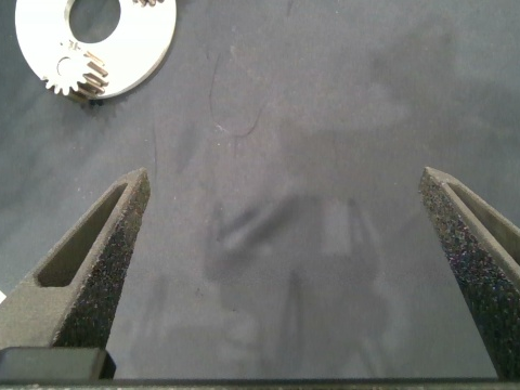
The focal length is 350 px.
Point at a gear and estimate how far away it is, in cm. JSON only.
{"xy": [75, 79], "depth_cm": 27.7}
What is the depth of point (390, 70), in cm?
26.7
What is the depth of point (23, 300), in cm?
7.4
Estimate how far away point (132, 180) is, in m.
0.12
